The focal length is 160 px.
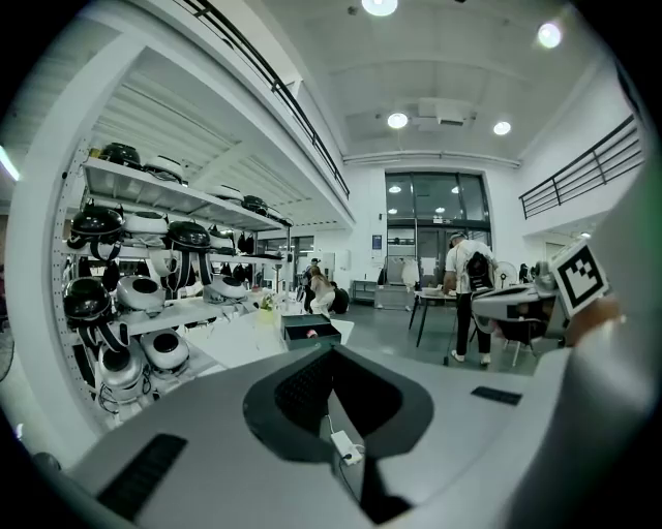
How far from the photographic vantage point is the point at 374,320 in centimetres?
326.5

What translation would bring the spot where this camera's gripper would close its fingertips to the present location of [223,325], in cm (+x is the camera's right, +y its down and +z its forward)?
(-59.6, 28.6, 64.4)

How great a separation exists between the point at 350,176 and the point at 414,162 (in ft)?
7.492

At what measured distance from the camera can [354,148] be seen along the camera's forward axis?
4760mm

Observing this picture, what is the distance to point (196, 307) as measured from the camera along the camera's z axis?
1.017 meters

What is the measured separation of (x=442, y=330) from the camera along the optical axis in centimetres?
249.3

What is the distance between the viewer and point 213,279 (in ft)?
4.053

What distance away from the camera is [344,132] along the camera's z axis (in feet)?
13.830

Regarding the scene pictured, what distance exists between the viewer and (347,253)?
4.964 metres

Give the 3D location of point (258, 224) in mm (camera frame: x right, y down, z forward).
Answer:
(-843, -494, 1746)

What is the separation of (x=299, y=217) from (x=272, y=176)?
238.6cm

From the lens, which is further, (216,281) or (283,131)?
(283,131)

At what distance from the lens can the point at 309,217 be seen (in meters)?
4.816

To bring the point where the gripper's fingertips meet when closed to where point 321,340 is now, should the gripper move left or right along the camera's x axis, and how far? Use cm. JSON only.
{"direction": "left", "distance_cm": 4.0}

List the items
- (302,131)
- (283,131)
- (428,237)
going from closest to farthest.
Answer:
(283,131) < (302,131) < (428,237)

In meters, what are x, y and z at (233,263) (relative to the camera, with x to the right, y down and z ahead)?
(-1.250, -0.025, 1.868)

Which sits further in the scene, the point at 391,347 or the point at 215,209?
the point at 391,347

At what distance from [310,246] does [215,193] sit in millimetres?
4753

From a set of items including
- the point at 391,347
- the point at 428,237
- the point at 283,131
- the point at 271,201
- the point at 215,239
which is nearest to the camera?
the point at 215,239

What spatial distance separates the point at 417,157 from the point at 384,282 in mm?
4375

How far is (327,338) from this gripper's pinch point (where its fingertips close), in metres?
0.595

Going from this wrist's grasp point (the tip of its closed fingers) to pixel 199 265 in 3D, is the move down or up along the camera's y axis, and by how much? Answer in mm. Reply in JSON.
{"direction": "up", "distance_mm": 59}

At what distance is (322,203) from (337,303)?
2.345 meters

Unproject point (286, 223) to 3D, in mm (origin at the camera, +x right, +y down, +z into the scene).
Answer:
(-516, -512, 1822)

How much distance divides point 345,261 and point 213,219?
3935mm

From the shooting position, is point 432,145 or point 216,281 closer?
point 216,281

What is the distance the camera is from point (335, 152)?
4.207 metres
